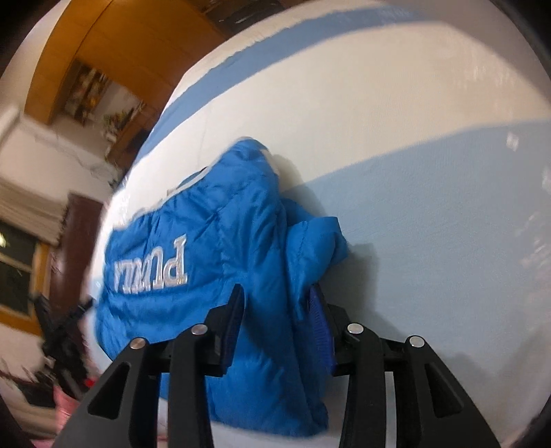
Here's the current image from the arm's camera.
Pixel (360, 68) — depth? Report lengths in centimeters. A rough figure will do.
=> Looks like 22 centimeters.
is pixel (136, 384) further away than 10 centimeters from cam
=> Nope
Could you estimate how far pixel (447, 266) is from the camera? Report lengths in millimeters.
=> Approximately 117 millimeters.
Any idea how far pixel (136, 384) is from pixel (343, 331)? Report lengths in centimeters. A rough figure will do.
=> Roughly 8 centimeters in a straight line.
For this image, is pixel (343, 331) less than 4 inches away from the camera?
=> Yep
